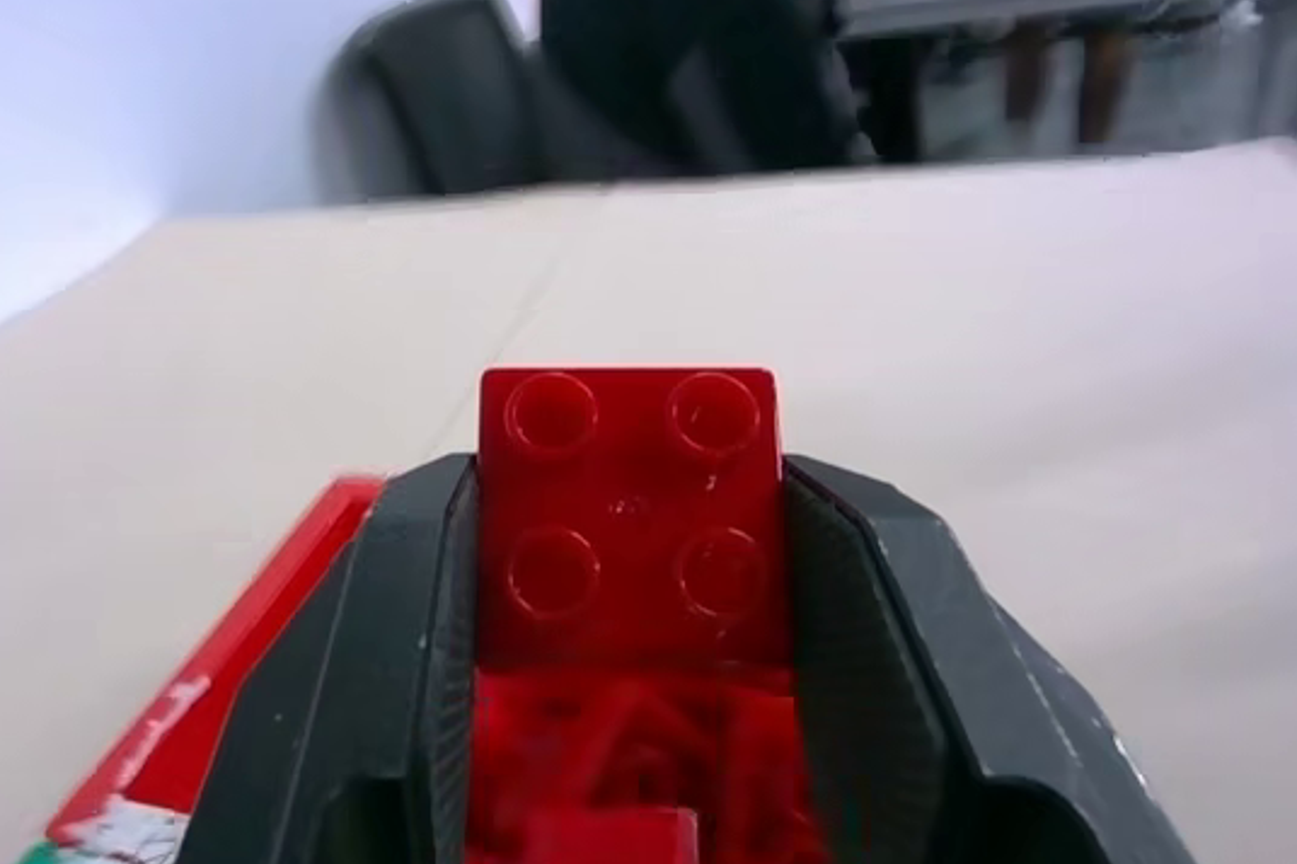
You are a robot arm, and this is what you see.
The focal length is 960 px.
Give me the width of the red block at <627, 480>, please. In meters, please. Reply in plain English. A grasp on the red block at <627, 480> requires a jaw opening of about 0.03 m.
